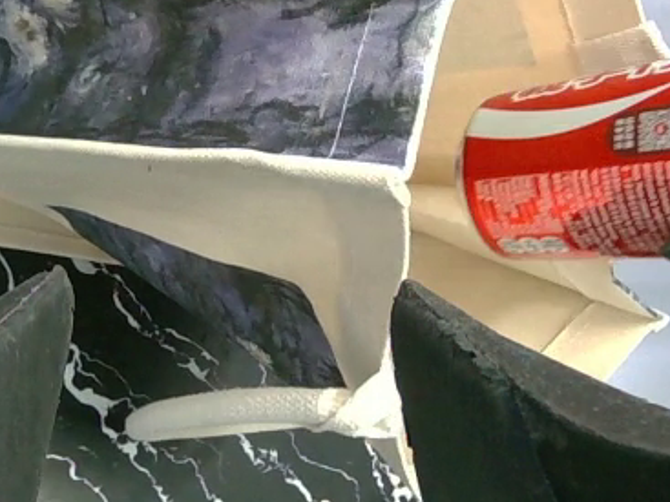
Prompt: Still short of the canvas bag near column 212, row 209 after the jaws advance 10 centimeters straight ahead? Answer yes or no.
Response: No

